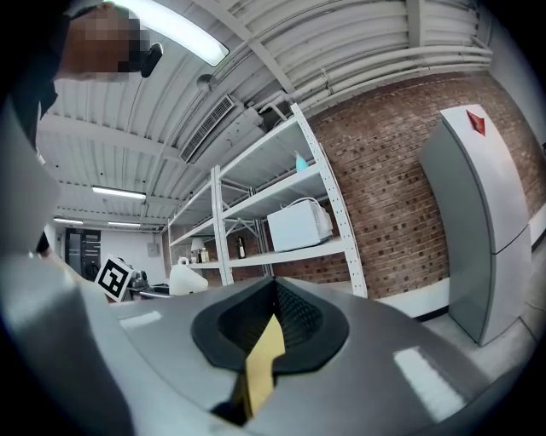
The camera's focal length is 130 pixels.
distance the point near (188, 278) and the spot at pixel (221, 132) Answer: 5.8 feet
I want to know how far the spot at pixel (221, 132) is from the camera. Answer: 4.6 feet
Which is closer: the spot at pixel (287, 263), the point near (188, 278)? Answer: The point near (188, 278)
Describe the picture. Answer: A fisheye view shows a gripper over a grey surface in a room with white metal shelving, a brick wall, a tall grey fridge-like cabinet and ceiling lights.
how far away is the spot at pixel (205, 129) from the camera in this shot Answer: 4.3 feet
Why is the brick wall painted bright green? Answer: The brick wall isn't green; it is brown.
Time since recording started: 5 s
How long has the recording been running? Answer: 5 seconds
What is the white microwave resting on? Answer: The white microwave is on a shelf of the white metal rack.
